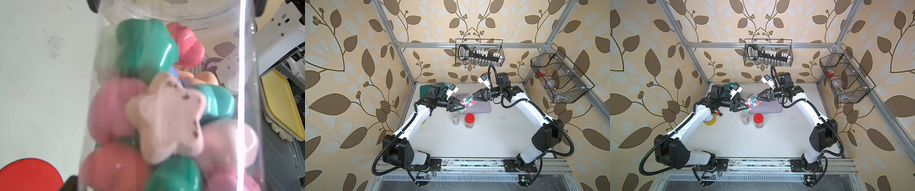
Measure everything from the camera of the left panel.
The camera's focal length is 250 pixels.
Q1. Give the range difference of the spot at pixel (62, 28) relative to the spot at pixel (17, 117). In centimeters, please. Leave out the unit.
A1. 12.7

Q2. How far apart are the spot at pixel (32, 149) and the spot at pixel (32, 120) in real space, point to point? In centimeters, please. Leave out the unit.
A2. 4.1

Q3. What's the camera's distance to the spot at pixel (62, 38)? In centimeters, please. Leave out the unit.
A3. 50.1

Q4. Please report the distance between the lens and the spot at pixel (32, 149). In centimeters, please. Leave out the unit.
A4. 38.1

Q5. What's the camera's distance to the spot at pixel (13, 177)? In centimeters, please. Leave out the unit.
A5. 23.3

